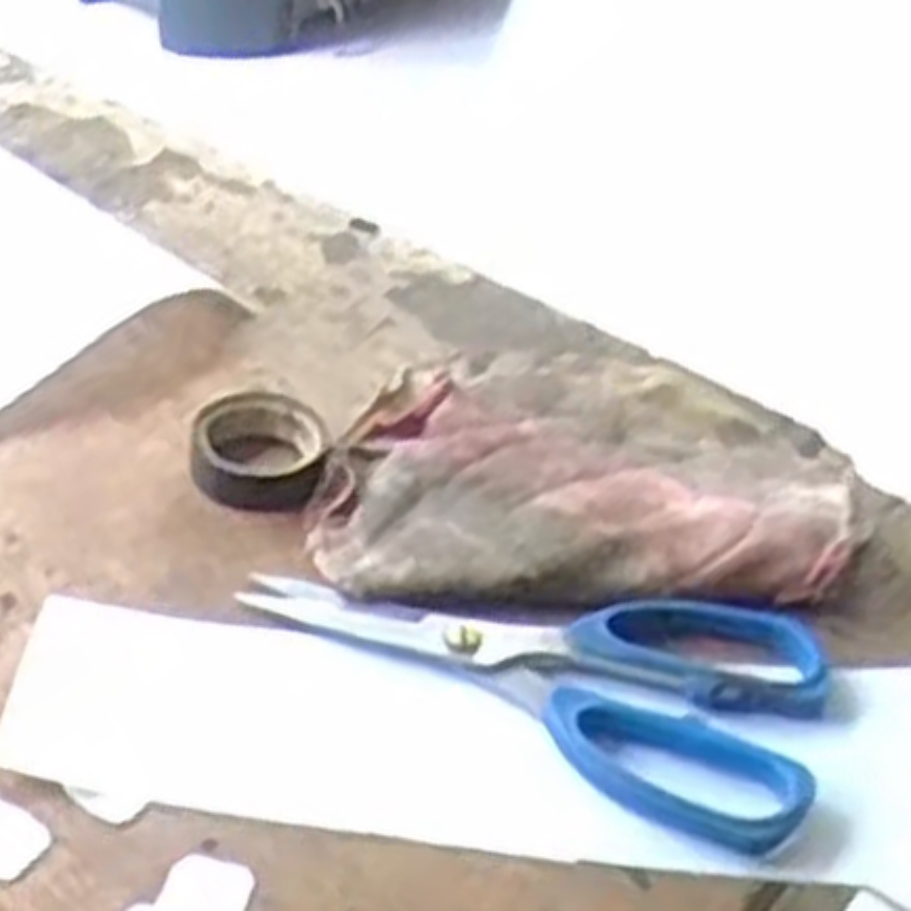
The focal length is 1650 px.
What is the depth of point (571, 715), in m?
0.507
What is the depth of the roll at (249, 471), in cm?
57.9
